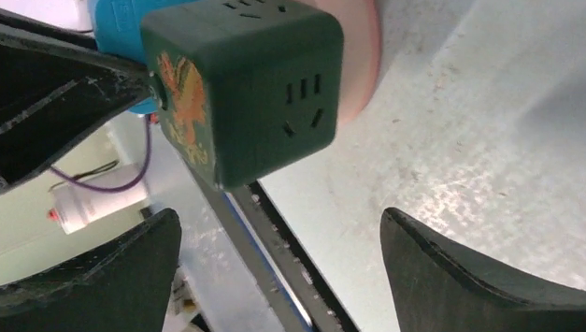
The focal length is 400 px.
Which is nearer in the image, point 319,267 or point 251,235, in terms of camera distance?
point 319,267

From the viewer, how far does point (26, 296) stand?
70 millimetres

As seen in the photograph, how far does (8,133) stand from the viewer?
151 millimetres

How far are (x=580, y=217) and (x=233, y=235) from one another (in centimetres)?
34.4

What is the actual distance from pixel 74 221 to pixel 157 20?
2.233 ft

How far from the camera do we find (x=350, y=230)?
0.814ft

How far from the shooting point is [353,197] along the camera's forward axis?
0.233 metres

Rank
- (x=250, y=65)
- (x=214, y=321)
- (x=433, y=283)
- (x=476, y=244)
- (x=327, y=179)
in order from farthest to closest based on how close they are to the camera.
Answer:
(x=214, y=321) > (x=327, y=179) > (x=476, y=244) > (x=250, y=65) > (x=433, y=283)

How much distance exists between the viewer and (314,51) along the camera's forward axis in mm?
138

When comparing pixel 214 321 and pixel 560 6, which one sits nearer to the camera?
pixel 560 6

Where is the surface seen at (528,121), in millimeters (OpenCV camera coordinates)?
(78, -15, 134)

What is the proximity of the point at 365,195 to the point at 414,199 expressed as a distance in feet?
0.115

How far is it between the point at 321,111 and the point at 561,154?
81 millimetres

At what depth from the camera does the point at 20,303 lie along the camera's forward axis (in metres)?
0.066

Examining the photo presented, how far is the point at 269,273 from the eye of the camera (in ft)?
1.249

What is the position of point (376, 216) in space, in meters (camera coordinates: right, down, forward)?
(0.045, 0.028, 0.223)

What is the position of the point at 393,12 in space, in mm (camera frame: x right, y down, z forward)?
(40, -61, 162)

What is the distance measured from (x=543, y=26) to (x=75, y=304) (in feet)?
0.462

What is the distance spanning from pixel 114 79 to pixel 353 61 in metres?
0.106

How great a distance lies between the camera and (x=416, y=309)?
0.109 metres

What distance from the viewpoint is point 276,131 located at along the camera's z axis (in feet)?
0.474

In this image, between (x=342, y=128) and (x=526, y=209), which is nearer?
(x=526, y=209)

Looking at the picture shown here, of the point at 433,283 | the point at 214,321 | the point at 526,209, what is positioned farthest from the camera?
the point at 214,321
